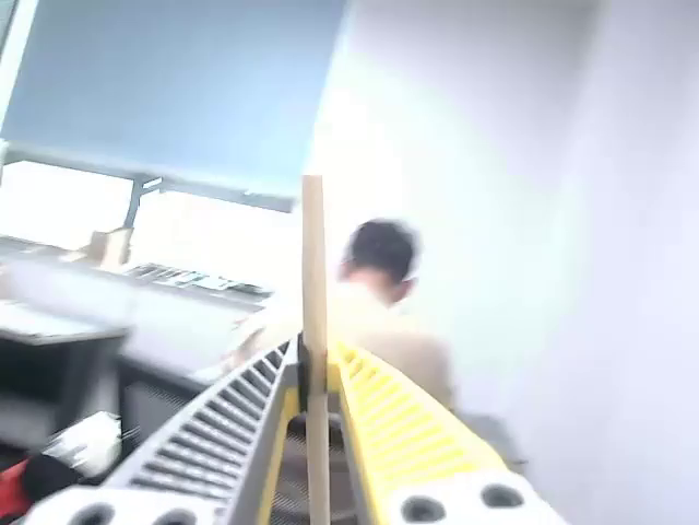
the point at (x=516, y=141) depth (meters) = 1.90
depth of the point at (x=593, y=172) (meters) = 1.77
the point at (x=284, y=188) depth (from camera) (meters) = 2.05
